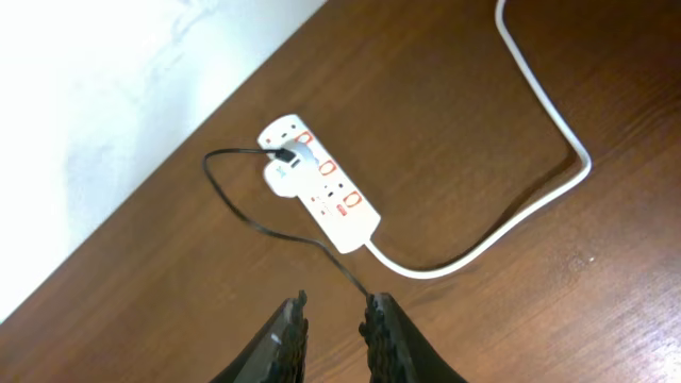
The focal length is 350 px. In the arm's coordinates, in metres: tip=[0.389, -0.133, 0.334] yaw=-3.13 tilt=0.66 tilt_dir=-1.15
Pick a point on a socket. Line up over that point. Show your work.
Socket: pixel (334, 201)
Where the gripper would land: (423, 266)
Offset right in the image ≈ -0.105 m
Offset up in the image ≈ 0.080 m
Image right, in the arm's axes = (cos(yaw), sin(yaw)) = (cos(-3.13), sin(-3.13)) = (-1.000, -0.012)
Image up, in the arm's axes = (-sin(yaw), cos(yaw)) = (0.012, -1.000)
Move = offset right × image right + offset up × image up = -0.105 × (-1.000, -0.012) + 0.080 × (0.012, -1.000) = (0.106, -0.079) m
Goal = tip + move = (0.389, -0.133) + (0.106, -0.079) = (0.495, -0.212) m
Distance to move = √(0.106² + (-0.079)²) = 0.132 m
Lined up already (within 0.02 m)? 0.132 ≥ 0.02, so no
